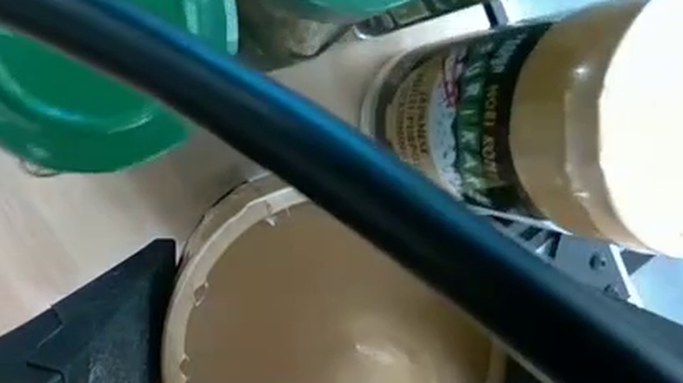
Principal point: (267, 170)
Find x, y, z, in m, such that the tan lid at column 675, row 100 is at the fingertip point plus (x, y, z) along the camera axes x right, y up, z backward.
[0.072, 0.033, -0.001]
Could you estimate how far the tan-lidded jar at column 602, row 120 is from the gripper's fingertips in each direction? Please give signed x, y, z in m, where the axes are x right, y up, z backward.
[0.055, 0.029, 0.002]
